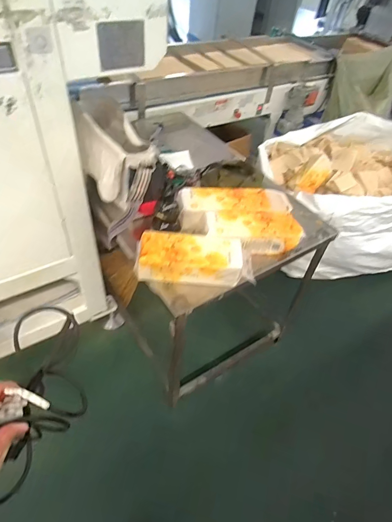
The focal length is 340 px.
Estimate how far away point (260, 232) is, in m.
1.131
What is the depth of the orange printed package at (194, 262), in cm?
106.4
